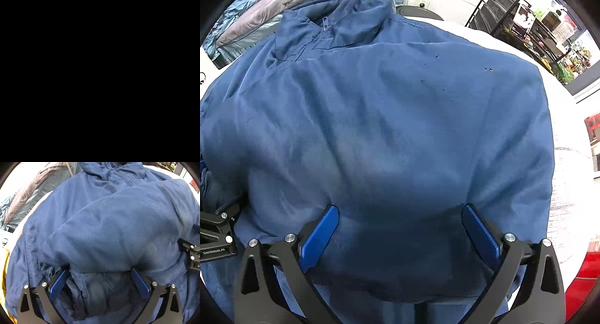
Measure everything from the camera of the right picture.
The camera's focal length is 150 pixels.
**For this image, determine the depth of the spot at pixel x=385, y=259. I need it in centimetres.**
9.7 centimetres.

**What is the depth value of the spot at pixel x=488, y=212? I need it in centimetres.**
9.9 centimetres.

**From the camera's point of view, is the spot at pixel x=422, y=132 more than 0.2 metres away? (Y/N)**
N.

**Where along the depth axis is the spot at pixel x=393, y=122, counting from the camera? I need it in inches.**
4.0 inches.

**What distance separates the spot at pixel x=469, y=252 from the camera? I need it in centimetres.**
9.6 centimetres.

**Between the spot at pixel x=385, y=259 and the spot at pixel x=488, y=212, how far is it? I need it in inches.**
3.3 inches.

